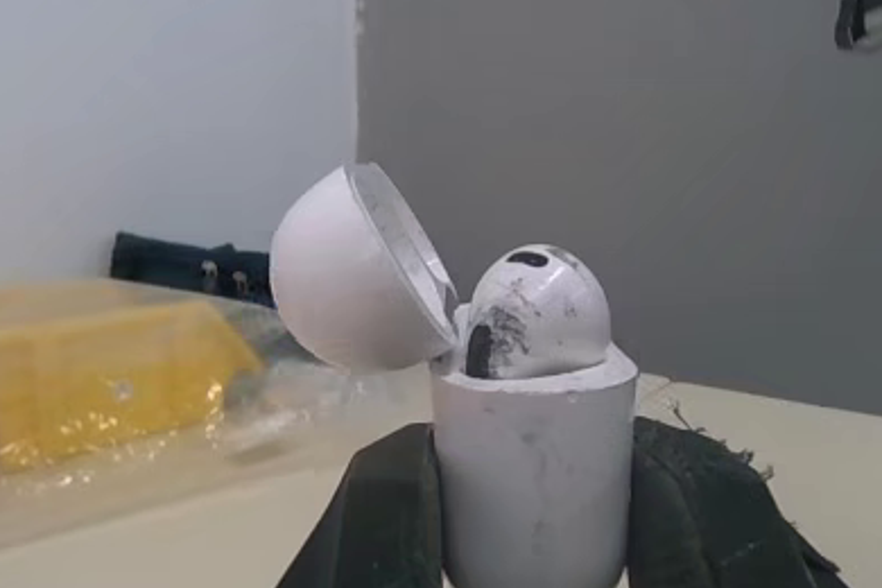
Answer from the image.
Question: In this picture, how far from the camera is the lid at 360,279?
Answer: Depth: 82 millimetres.

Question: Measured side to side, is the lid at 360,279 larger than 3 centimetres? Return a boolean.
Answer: False

